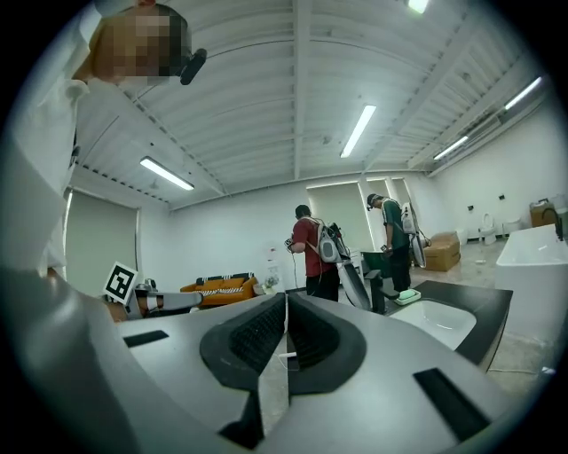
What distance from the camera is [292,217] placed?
333.1 centimetres

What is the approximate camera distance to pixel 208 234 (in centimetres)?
329.7

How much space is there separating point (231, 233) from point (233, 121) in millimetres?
2516

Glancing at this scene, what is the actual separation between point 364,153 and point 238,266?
4165mm

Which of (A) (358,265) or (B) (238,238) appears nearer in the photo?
(A) (358,265)

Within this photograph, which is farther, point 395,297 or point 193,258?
point 193,258

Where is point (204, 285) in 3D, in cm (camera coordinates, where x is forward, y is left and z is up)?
(283.2, 199.3, -145.1)

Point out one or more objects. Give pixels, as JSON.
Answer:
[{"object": "basin", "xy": [439, 322]}]

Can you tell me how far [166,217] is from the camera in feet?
10.521

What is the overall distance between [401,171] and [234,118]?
4.931m

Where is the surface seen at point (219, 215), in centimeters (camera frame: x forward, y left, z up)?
(337.0, 177.9, 31.9)

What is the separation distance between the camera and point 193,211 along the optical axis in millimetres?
3408

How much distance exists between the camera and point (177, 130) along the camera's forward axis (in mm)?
1364

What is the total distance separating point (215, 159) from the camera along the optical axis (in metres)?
2.229

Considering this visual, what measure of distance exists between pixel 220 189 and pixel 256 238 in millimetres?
1543

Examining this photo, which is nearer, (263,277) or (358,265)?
(358,265)

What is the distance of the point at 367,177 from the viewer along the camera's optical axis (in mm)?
3448

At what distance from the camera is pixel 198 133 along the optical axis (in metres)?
1.558
